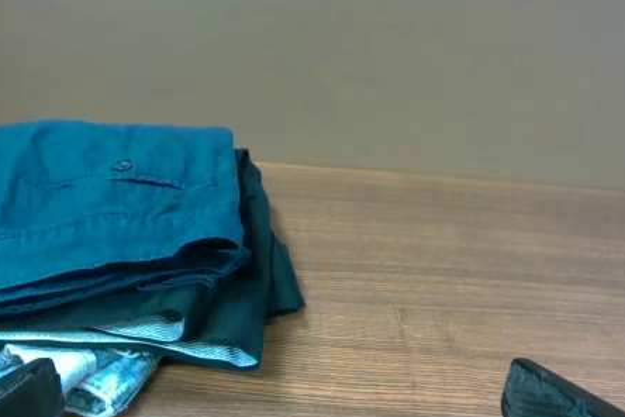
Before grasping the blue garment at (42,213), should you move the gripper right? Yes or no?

No.

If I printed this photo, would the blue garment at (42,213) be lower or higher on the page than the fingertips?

Higher.

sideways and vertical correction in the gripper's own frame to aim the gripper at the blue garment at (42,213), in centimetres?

16 centimetres to the left, 6 centimetres down.

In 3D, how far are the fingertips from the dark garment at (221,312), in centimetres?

20 centimetres.

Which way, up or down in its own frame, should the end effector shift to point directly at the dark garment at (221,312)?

Down.

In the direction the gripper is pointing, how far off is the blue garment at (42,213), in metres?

0.21 metres.

